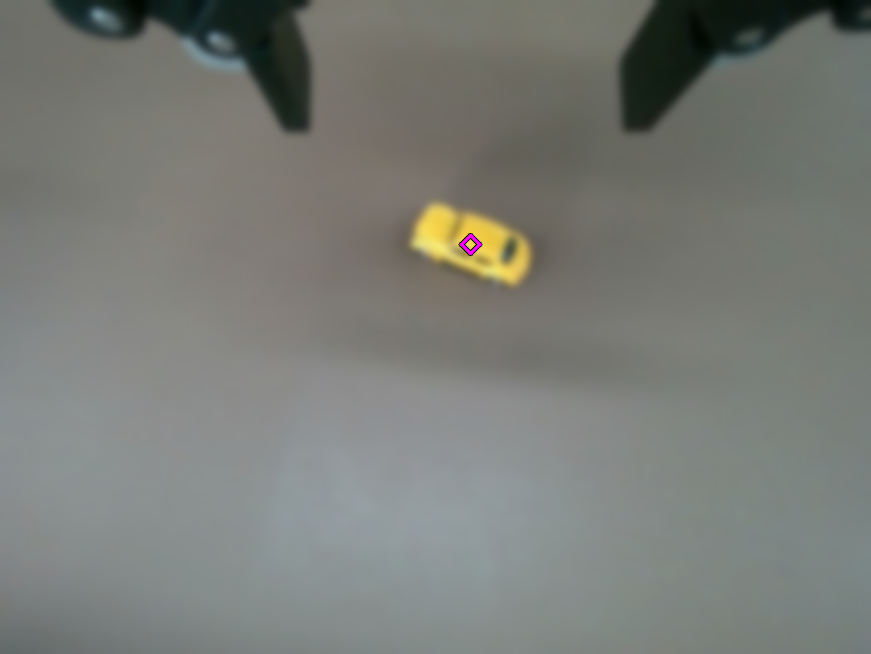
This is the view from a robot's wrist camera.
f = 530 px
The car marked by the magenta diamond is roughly 47 millimeters across.
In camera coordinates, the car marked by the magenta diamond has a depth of 448 millimeters.
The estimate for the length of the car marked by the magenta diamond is 106 millimeters.
